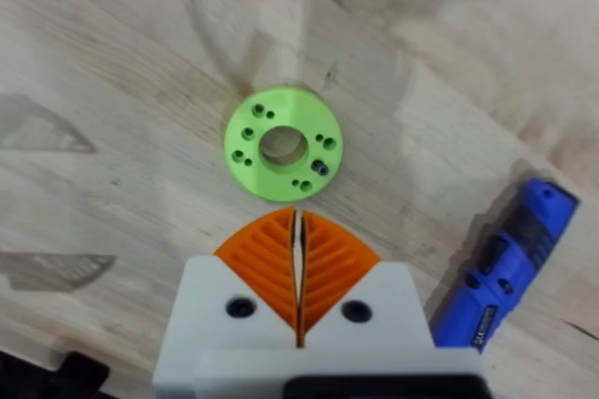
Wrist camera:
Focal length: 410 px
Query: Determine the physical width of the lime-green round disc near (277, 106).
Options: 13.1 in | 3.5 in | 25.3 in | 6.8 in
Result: 3.5 in
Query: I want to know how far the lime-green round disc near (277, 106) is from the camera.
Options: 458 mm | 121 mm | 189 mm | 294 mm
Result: 294 mm
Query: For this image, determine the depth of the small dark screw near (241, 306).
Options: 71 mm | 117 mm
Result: 117 mm
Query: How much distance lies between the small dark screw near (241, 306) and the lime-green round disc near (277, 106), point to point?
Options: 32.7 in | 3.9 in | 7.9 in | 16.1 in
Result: 7.9 in
